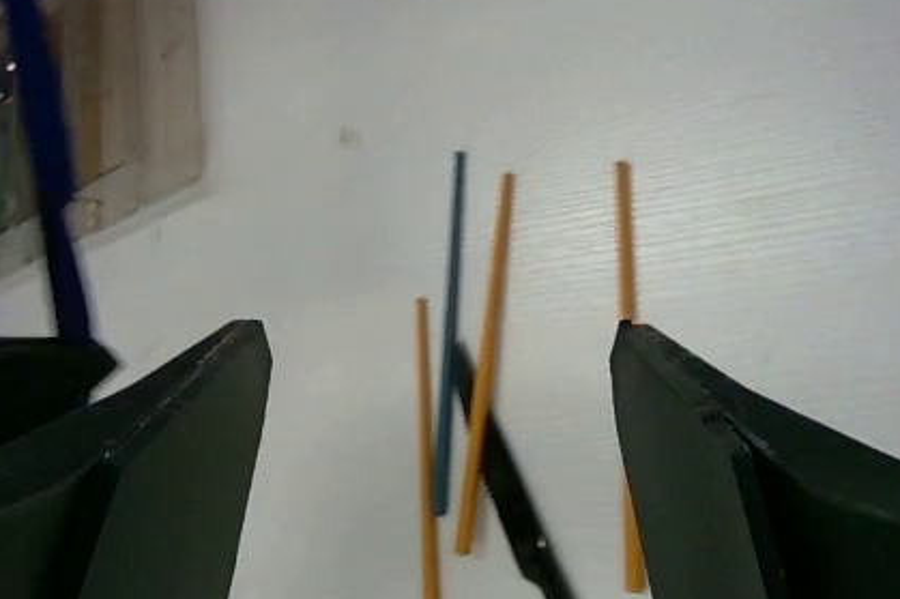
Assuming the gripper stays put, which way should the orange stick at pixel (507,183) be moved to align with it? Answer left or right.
left

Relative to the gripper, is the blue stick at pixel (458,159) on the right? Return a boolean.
true

